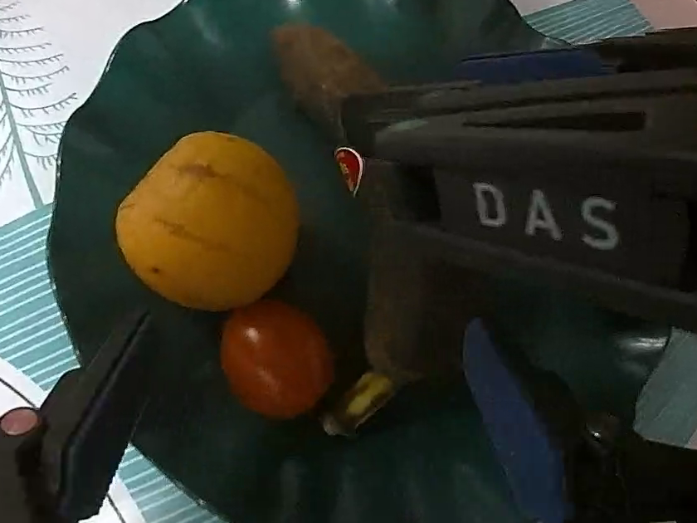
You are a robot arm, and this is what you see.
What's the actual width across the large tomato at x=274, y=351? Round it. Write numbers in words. Three centimetres.
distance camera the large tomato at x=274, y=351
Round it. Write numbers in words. Fourteen centimetres.
